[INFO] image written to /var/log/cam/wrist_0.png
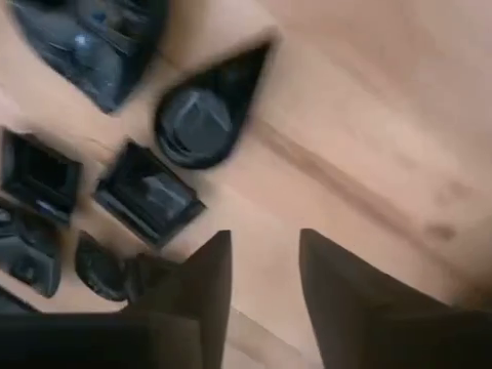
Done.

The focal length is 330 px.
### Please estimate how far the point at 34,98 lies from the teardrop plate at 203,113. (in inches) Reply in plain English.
Approximately 4.9 in.

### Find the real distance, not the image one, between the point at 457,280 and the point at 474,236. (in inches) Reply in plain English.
I get 1.2 in.

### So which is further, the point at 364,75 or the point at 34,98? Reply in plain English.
The point at 34,98 is farther.

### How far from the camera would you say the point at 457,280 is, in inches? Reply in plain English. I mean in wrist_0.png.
About 7.6 in.

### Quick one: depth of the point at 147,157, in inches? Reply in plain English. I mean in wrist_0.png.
Depth: 7.8 in.

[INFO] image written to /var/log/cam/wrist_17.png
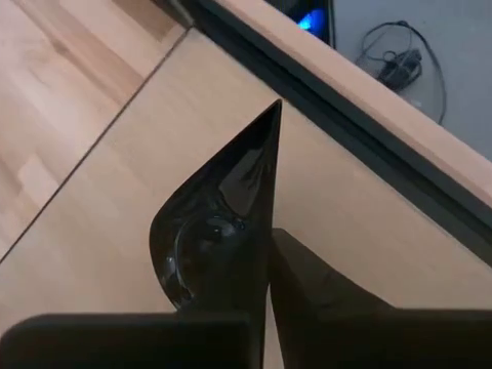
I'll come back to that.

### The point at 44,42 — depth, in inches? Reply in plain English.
9.5 in, roughly.

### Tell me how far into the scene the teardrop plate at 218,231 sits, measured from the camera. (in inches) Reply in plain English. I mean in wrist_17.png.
About 4.8 in from the camera.

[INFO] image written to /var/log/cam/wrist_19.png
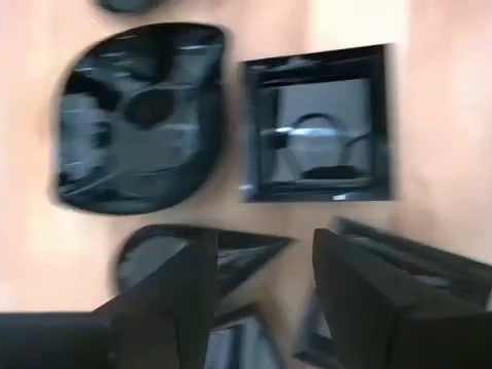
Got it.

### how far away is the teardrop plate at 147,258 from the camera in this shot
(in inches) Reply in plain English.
The camera is 6.3 in from the teardrop plate at 147,258.

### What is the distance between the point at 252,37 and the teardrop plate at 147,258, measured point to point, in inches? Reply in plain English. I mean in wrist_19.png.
Around 4.7 in, point to point.

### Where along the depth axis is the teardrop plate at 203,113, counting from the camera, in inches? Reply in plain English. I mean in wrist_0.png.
Looks like 6.8 in.

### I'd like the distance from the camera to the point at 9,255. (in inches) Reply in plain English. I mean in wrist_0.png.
Close to 10.4 in.

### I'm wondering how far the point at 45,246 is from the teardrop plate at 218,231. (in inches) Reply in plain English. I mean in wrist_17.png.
That's roughly 4.0 in.

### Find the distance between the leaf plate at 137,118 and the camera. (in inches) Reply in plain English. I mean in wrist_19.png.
Roughly 5.7 in.

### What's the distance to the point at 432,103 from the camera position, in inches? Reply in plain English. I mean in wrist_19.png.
That's 5.7 in.

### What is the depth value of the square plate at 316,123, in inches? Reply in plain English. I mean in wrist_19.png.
Maybe 5.7 in.

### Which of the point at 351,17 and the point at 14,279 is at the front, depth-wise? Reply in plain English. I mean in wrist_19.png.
The point at 351,17 is closer to the camera.

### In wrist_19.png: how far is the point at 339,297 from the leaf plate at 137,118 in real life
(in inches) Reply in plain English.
Estimated: 4.3 in.

